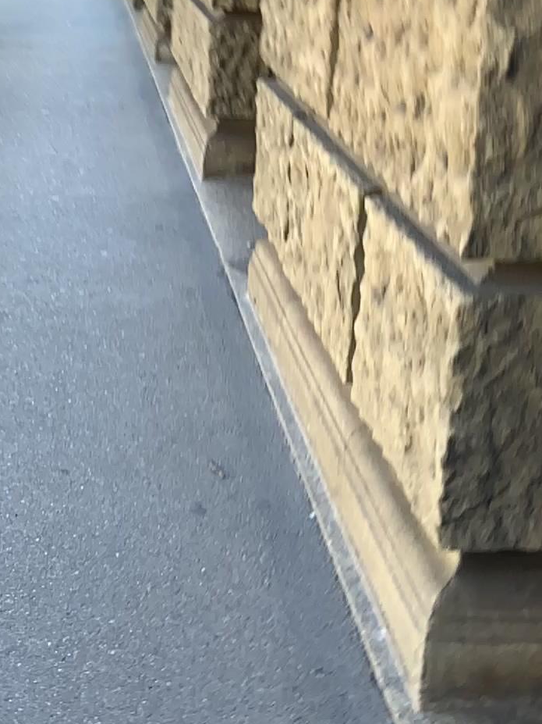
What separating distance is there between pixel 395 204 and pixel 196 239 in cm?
259

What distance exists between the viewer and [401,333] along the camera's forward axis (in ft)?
7.66

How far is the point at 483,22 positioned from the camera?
6.06ft

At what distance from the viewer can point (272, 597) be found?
8.44ft

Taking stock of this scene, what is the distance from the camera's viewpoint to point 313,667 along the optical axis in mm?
2359

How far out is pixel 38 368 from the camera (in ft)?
11.8

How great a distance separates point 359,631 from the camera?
247 centimetres

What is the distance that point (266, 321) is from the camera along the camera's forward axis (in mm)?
4010

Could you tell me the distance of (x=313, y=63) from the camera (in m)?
3.11

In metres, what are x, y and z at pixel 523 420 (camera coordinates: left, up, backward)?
(-0.41, -0.09, -2.12)

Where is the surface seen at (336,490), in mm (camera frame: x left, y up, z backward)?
(-142, -281, -2815)

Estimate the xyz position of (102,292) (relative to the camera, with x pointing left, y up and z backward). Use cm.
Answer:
(57, 24, -423)

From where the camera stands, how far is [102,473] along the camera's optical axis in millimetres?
3022
